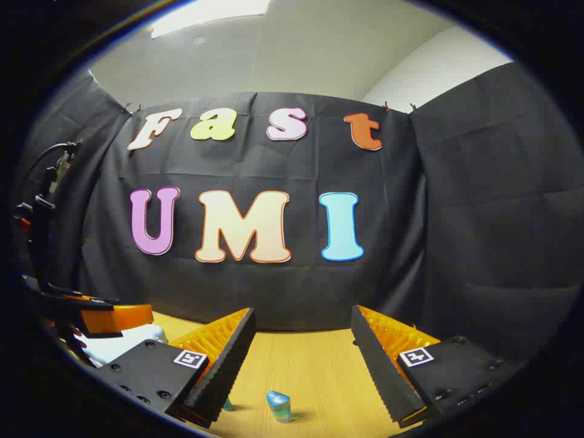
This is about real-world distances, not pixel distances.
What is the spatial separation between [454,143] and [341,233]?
0.829 m

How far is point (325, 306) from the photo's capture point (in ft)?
2.299

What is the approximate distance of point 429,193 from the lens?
835 millimetres

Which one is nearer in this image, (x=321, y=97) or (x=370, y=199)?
(x=370, y=199)

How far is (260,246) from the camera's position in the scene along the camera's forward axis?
2.436 ft

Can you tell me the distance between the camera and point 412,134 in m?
1.012

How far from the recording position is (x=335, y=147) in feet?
3.014

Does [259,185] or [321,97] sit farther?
[321,97]

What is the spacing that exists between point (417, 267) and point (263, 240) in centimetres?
71.2

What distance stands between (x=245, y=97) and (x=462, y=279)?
161.5cm

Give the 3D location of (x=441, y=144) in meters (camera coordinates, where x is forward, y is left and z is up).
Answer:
(0.782, -0.814, 0.484)

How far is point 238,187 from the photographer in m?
0.813

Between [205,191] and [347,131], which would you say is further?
[347,131]

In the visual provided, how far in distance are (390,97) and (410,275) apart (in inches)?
83.77

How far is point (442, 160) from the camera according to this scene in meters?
0.769

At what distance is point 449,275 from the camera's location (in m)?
0.610

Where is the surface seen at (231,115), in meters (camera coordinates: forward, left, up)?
(0.952, 0.358, 0.677)

